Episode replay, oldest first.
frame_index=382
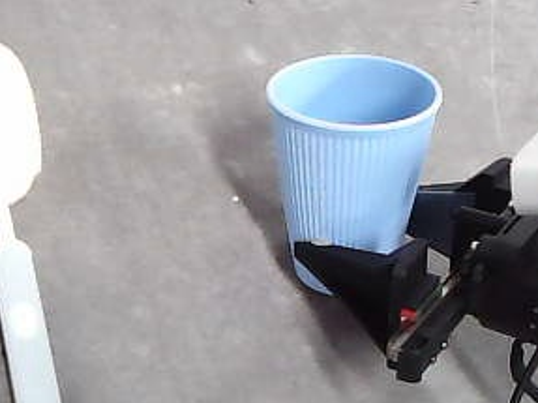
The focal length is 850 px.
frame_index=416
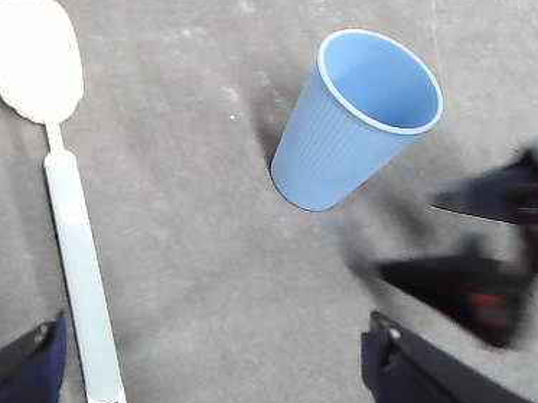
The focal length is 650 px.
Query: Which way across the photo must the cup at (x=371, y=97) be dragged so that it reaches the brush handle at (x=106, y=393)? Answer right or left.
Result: left
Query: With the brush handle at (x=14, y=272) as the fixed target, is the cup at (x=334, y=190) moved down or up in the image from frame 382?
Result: down
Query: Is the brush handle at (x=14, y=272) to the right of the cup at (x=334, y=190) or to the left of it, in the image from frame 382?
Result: left
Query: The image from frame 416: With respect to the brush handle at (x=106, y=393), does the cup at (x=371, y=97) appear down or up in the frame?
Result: up
